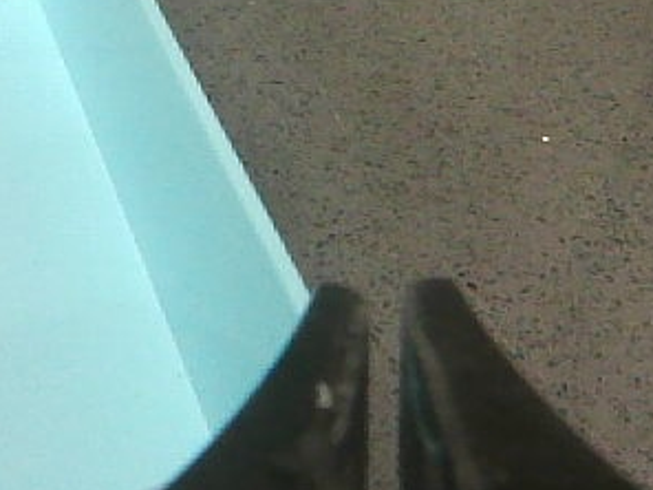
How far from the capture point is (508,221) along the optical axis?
0.409 metres

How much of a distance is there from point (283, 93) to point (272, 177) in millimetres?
50

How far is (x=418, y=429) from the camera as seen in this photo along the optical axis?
0.098 metres

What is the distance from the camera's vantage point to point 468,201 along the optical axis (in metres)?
0.415

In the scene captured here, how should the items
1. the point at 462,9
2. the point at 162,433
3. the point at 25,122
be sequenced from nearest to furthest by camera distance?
the point at 162,433, the point at 25,122, the point at 462,9

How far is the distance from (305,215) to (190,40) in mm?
113

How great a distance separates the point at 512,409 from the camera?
3.37 inches

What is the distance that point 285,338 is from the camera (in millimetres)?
250

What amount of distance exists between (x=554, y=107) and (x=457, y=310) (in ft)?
1.207

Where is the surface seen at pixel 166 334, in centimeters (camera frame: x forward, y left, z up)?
(36.2, 5.1, -2.8)

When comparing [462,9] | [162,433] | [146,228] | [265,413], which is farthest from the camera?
[462,9]

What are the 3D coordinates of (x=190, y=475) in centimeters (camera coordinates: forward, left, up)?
(7.8, 0.9, -1.5)

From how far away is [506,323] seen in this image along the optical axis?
1.235ft

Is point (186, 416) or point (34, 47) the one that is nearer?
point (186, 416)

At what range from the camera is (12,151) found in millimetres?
410

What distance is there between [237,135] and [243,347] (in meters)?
0.161

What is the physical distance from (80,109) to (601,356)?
21.6 cm

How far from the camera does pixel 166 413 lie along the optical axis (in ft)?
1.129

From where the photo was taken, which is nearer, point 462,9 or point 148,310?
point 148,310

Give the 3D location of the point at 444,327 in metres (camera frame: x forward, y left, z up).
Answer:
(0.101, -0.011, -0.008)

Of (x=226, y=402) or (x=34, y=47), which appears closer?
(x=226, y=402)

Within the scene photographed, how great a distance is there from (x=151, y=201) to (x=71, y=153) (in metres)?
0.077

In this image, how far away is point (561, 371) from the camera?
36.5cm
